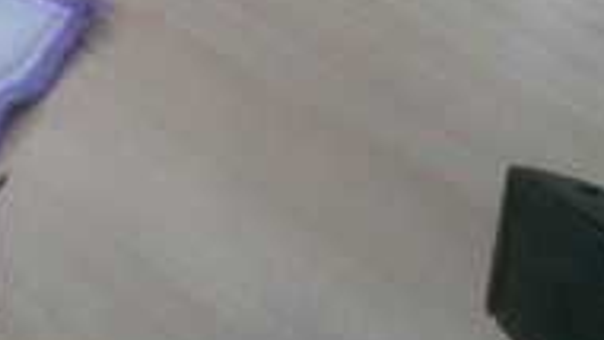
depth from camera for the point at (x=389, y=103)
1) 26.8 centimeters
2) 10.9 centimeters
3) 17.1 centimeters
3)

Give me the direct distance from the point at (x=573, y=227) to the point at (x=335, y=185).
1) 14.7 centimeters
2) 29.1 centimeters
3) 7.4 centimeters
3)

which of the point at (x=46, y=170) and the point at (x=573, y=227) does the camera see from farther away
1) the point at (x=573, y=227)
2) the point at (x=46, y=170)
2)

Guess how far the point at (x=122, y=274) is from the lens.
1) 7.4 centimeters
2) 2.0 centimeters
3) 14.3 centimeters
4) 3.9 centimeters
3)

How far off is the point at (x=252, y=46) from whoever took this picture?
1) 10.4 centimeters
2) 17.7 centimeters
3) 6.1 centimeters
2)

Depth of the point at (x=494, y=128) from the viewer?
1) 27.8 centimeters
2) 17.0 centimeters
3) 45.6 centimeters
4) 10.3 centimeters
2)

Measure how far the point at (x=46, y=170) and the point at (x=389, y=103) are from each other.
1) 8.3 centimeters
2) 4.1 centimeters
1)

